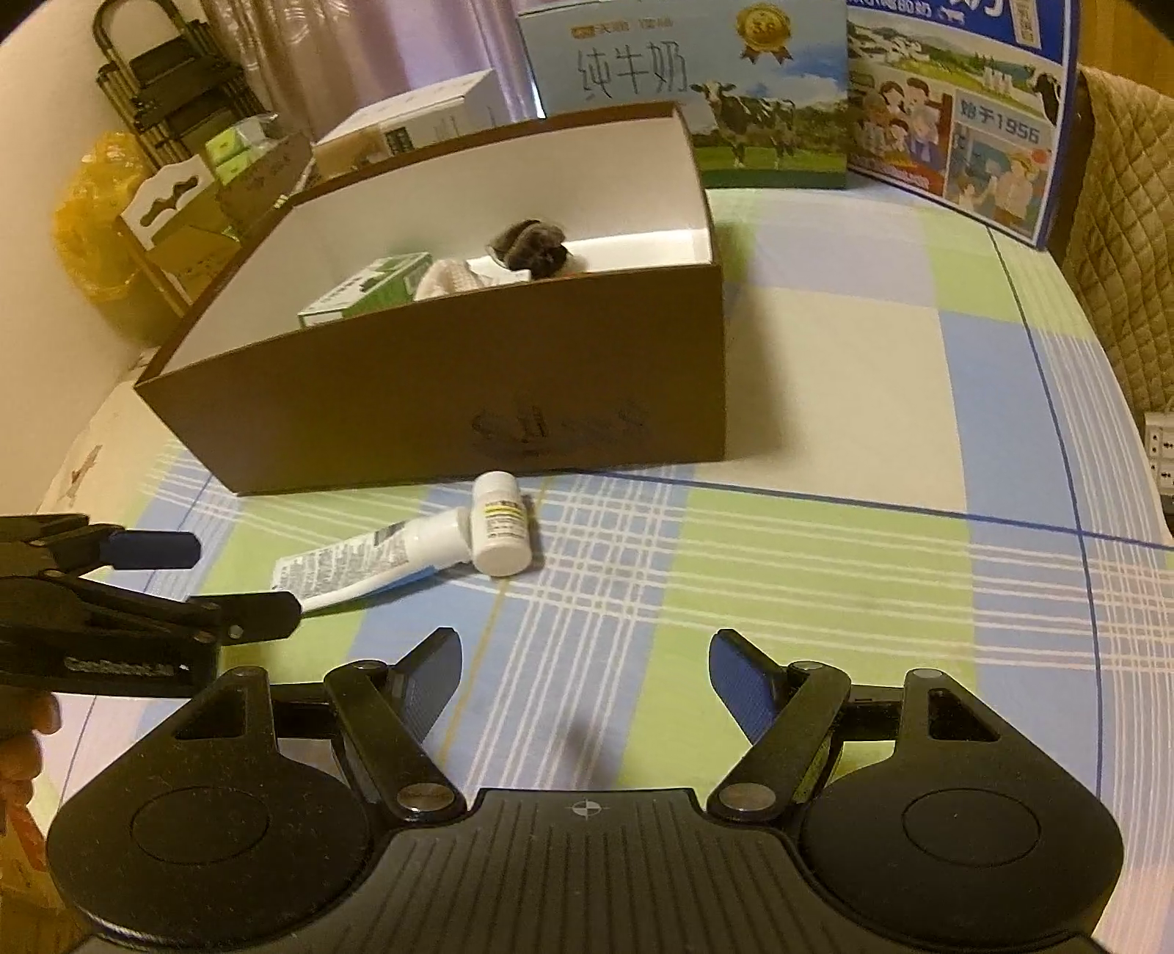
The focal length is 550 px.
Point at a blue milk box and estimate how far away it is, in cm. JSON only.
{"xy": [756, 78], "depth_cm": 34.2}
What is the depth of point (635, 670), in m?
0.228
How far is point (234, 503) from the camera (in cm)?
34.6
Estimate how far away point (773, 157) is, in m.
0.405
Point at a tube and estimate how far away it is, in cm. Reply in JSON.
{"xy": [409, 551], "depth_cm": 25.8}
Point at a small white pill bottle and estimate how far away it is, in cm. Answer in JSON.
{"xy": [499, 528], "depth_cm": 25.2}
